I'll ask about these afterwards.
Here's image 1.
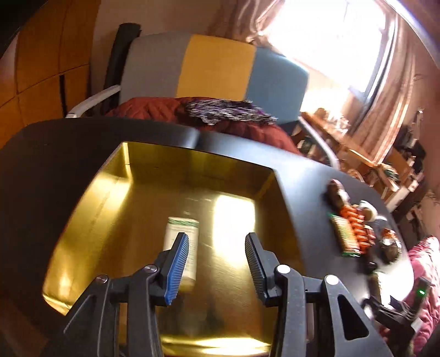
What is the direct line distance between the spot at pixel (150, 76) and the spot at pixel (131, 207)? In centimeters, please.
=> Somewhere around 89.2 cm.
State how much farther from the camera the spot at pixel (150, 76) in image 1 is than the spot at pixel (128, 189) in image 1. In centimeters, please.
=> It's 49.8 cm farther away.
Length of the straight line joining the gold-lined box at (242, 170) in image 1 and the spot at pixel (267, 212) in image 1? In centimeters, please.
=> Approximately 8.5 cm.
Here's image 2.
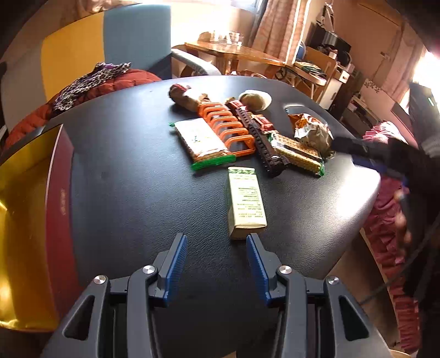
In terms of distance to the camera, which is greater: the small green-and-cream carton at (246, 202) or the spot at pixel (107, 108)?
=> The spot at pixel (107, 108) is further away.
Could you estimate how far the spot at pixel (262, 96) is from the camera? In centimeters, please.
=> Roughly 30.6 cm from the viewpoint.
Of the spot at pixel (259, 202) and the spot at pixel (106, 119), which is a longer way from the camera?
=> the spot at pixel (106, 119)
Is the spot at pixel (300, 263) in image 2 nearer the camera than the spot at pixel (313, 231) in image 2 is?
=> Yes
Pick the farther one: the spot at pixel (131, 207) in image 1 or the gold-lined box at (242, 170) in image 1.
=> Farther: the gold-lined box at (242, 170) in image 1
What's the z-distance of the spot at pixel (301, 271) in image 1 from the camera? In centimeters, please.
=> I'd estimate 16.2 cm.
